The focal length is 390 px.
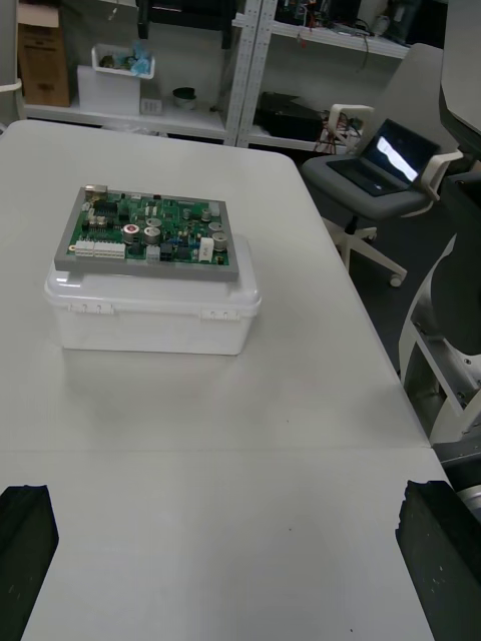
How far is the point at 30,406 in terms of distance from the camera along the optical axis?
44.3 cm

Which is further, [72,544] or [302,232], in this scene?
[302,232]

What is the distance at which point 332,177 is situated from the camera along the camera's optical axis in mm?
1672

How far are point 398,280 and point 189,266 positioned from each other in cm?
169.8

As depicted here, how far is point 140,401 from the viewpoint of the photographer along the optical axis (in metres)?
0.472

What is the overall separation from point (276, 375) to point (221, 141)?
8.314 feet

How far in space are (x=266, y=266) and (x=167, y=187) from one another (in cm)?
31.9

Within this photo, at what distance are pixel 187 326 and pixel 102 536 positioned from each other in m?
0.238

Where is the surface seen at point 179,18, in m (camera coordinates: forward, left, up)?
(2.206, 0.324, 1.709)

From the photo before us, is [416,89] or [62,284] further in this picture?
[416,89]

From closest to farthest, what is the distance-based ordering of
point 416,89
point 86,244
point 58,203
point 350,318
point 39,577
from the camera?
1. point 39,577
2. point 86,244
3. point 350,318
4. point 58,203
5. point 416,89

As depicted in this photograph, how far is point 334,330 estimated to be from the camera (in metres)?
0.629

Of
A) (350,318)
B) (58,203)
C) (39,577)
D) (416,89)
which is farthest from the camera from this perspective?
(416,89)

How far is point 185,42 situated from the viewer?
8.234 feet

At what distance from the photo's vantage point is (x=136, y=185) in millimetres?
846

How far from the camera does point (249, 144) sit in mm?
2796

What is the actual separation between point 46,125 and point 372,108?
58.76 inches

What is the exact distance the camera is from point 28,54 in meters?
2.146

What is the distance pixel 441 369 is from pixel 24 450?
0.477 m

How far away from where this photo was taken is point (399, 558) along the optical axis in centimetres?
39.7

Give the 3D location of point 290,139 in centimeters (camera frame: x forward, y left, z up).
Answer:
(272.4, -36.9, 125.0)

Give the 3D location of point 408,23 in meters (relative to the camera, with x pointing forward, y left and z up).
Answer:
(2.431, -1.072, 1.852)

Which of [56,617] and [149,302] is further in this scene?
[149,302]
